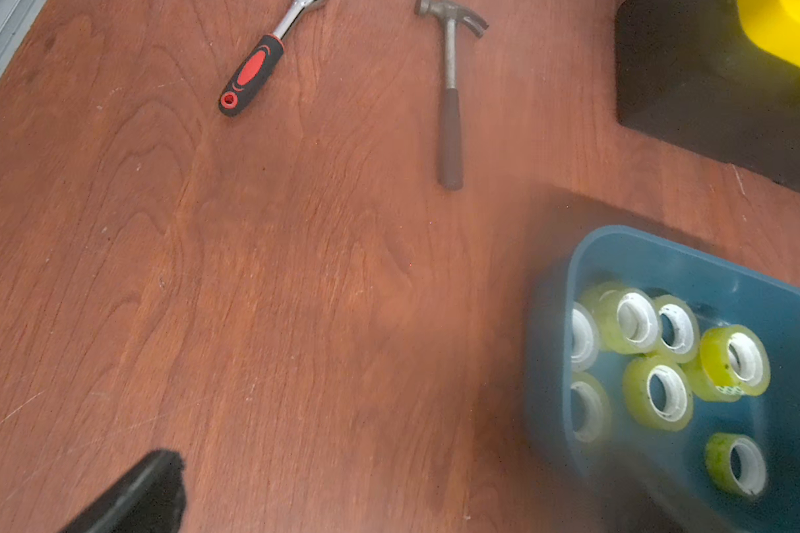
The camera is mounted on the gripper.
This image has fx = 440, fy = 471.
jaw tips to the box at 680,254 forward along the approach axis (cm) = 21
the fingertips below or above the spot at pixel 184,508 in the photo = above
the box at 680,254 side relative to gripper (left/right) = right
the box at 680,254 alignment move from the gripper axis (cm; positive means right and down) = (21, 9)
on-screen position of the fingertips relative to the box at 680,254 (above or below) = below
